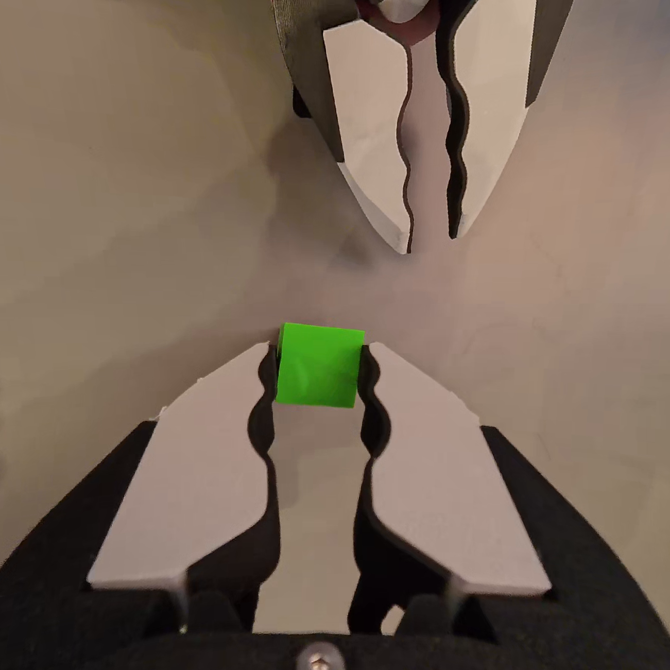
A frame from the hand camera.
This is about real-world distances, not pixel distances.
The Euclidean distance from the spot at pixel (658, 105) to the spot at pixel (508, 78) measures 0.155 meters.
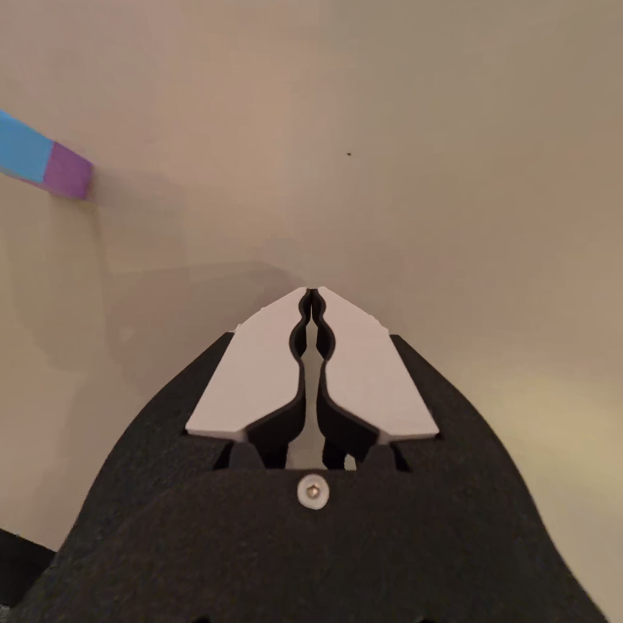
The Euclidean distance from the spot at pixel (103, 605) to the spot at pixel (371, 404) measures 0.059 meters.
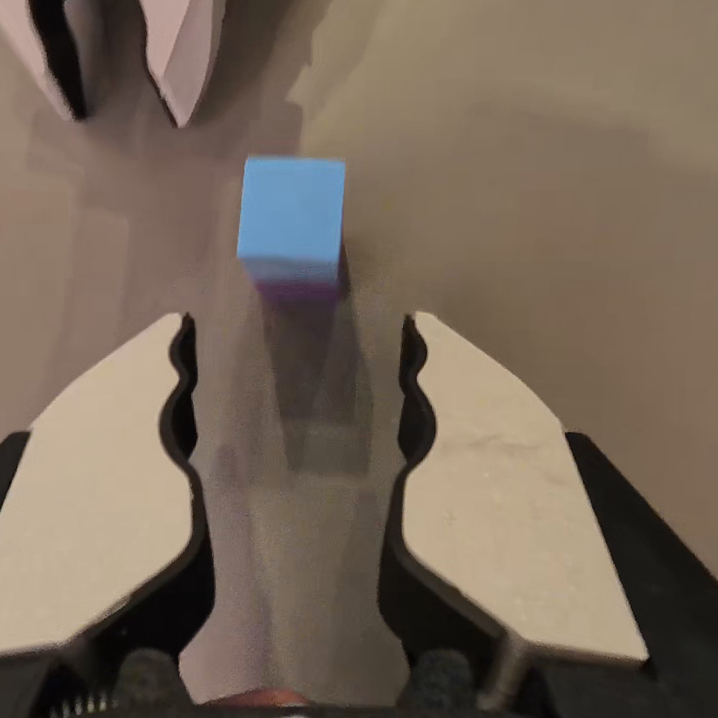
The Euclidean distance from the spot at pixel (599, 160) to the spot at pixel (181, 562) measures 0.187 meters.
